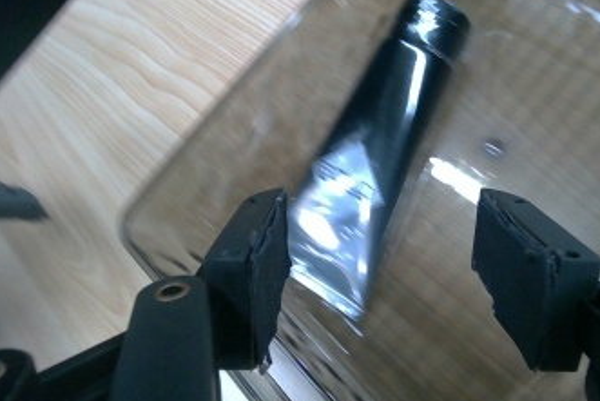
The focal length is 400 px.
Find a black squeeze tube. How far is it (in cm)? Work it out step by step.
Location: (383, 118)
Edges: (330, 133), (408, 162)
Span in pixels = √((408 - 330)² + (162 - 133)²) = 83 px
Physical span ≈ 3.9 cm
Distance = focal length × physical span / span in pixels = 400 × 3.9 / 83 = 18.8 cm
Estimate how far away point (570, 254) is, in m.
0.069
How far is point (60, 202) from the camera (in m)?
0.261
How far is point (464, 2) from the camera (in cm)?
21.1
